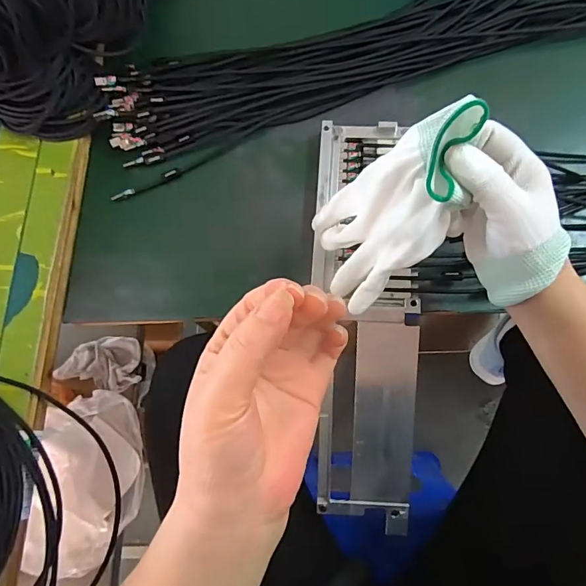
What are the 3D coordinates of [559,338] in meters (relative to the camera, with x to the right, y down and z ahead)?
(0.190, 0.033, 0.277)

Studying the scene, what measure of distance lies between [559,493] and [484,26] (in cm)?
49.7

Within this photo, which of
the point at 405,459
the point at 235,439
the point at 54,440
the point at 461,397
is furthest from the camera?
the point at 461,397

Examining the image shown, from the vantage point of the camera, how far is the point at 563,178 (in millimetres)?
399

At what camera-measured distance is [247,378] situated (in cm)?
18.7

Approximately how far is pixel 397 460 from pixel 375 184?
24.8 centimetres

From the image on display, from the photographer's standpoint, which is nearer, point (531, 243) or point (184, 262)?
point (531, 243)

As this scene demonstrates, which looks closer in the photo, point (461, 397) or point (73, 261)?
point (73, 261)

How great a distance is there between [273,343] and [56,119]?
0.406 m

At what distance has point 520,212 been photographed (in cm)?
24.9

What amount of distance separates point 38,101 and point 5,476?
0.346 m

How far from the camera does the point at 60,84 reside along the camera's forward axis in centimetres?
45.1

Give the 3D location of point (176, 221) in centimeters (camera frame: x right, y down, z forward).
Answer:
(-11.5, -7.0, 44.4)

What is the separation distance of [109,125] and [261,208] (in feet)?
0.607

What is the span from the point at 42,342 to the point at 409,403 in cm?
33.6

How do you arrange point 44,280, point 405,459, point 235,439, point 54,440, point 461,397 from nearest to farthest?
point 235,439 → point 405,459 → point 44,280 → point 54,440 → point 461,397

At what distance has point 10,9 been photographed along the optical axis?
1.295ft

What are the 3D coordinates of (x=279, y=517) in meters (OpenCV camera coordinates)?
(-0.006, 0.114, 0.207)

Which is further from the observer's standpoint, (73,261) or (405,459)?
(73,261)

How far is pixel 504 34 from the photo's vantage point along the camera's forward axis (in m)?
0.461

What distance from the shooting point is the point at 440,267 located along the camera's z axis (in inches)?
14.88

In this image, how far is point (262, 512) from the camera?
0.199 m

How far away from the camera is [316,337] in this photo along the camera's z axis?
0.794 ft
